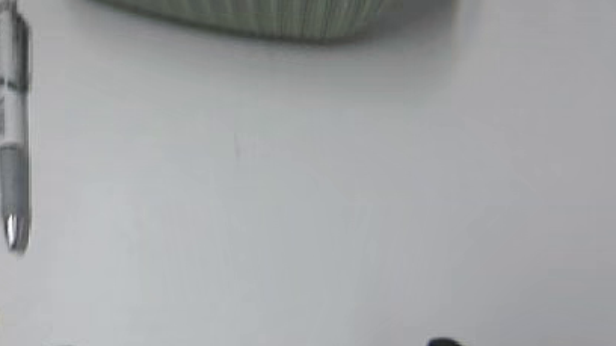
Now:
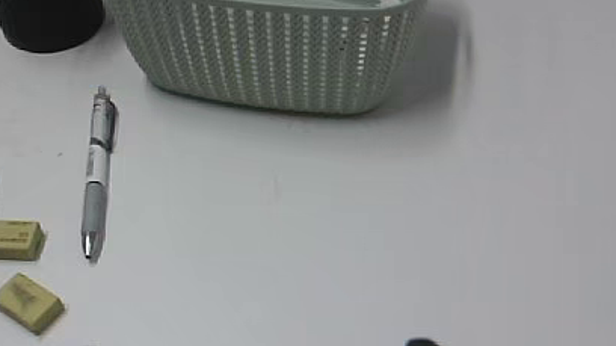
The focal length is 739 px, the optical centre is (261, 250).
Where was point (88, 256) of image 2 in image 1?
[13, 245]
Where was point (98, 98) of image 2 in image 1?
[2, 12]
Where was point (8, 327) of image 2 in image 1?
out of view
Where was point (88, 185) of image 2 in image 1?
[2, 149]
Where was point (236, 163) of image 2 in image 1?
[184, 109]
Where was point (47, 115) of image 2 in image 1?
out of view
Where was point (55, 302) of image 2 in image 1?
out of view
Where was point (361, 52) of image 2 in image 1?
out of view
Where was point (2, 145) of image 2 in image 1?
out of view
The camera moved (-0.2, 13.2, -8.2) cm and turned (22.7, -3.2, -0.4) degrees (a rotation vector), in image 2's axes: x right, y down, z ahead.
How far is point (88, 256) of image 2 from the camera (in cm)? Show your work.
Match in image 1: (13, 245)
Lens distortion: small
Without the rotation = (13, 245) rotated by (-22.7, 3.2, 0.4) degrees = (40, 549)
Parallax in y = 549 - 256 = 293 px
Pixels from centre = 549 - 250 = 299 px
Depth = (focal length × move down - pixels from centre × move ahead) / parallax = (739 × 13.2 - 299 × (-8.2)) / 293 = (9754.8 - (-2451.8)) / 293 = 12206.6 / 293 = 41.7 cm
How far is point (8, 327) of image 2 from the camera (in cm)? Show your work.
Match in image 1: out of view, so can't triangulate
Estimated depth ≈ 39.5 cm
